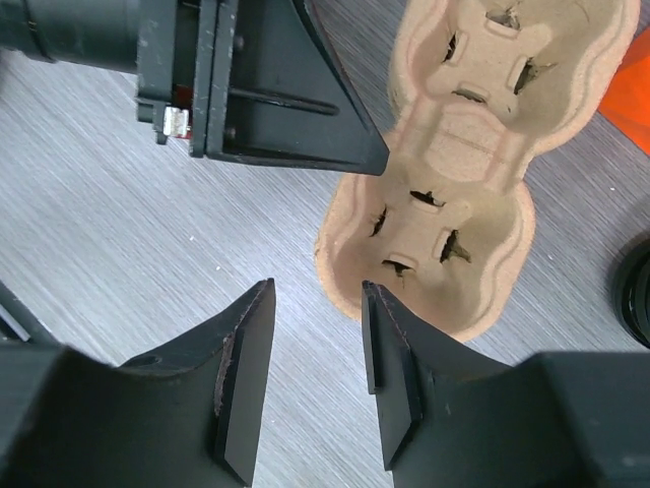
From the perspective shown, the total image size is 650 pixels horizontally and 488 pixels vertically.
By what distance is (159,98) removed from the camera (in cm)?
12.5

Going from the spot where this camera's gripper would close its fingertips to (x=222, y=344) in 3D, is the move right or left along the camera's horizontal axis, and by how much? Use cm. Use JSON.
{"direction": "left", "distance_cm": 1.9}

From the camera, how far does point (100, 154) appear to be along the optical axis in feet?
1.15

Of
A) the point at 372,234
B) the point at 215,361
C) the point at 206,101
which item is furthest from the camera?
the point at 372,234

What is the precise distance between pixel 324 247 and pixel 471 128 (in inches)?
3.79

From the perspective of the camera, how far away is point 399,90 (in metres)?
0.20

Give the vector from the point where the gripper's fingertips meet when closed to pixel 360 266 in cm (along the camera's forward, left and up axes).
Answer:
(9.3, -2.3, 0.4)

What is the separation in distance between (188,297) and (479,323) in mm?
250

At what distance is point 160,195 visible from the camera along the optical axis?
34.5cm

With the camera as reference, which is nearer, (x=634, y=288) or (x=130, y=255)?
(x=634, y=288)

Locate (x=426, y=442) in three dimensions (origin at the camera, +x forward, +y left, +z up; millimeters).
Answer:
(68, -17, -34)

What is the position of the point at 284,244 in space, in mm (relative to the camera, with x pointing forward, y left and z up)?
(332, 35, -1)

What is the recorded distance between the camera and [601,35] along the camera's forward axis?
18.8cm

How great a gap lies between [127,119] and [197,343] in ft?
1.05

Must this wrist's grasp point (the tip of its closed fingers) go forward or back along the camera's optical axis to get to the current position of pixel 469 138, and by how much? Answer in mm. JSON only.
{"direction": "forward", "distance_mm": 49}

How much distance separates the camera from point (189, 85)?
13.9 centimetres

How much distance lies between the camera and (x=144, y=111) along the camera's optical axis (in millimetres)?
128

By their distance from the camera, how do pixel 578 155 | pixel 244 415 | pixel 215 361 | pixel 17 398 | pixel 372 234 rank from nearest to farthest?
pixel 17 398 → pixel 215 361 → pixel 244 415 → pixel 372 234 → pixel 578 155

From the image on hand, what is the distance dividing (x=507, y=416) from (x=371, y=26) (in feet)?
1.04

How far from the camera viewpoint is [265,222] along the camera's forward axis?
0.33 metres

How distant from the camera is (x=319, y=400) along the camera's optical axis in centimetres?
34.4

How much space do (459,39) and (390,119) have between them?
0.09m

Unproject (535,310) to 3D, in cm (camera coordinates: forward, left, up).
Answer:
(30.5, -16.2, -5.2)

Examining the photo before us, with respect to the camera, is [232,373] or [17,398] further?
[232,373]

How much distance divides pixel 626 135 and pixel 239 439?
0.32 meters

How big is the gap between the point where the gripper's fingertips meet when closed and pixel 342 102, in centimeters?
7.6

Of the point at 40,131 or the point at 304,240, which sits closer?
the point at 304,240
